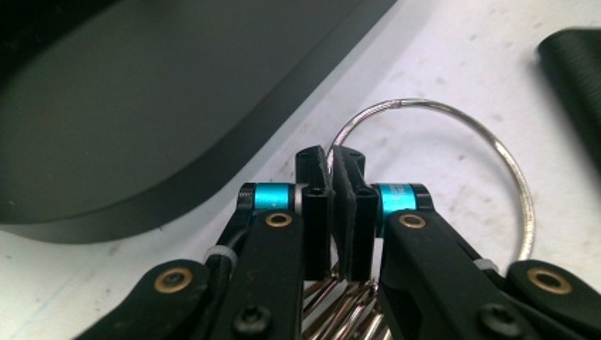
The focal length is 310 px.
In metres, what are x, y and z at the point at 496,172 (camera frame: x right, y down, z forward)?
(0.087, 0.001, 0.136)

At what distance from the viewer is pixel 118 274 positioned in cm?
11.6

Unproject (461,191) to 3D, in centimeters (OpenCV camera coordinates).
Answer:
(6.9, 0.9, 13.2)

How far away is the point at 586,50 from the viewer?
145mm

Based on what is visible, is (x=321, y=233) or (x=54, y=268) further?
(x=54, y=268)

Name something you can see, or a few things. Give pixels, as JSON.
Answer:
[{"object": "key ring", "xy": [454, 112]}]

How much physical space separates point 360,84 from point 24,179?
159mm

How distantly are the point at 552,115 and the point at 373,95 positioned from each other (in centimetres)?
8.8

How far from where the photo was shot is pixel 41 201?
0.416ft

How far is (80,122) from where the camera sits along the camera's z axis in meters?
0.145

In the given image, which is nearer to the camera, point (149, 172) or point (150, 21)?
point (149, 172)

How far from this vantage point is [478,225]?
0.125 metres

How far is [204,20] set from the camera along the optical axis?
178mm

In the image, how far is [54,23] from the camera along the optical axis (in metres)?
0.169

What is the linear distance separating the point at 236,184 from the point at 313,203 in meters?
0.059

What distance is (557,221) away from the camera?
126mm

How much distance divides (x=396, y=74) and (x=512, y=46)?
0.073 m
